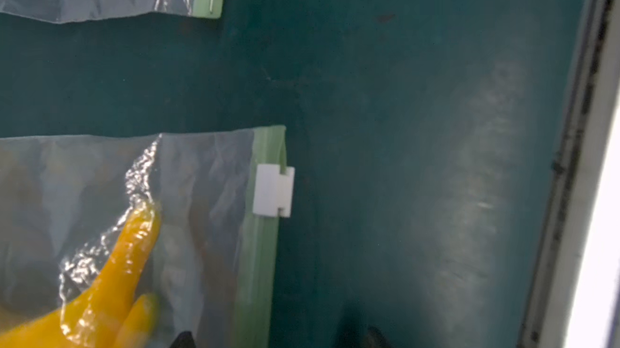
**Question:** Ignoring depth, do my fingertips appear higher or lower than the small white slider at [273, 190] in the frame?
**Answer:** Lower.

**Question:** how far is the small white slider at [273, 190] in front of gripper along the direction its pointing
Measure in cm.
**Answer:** Roughly 3.4 cm.

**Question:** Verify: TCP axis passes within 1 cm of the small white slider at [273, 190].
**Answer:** no

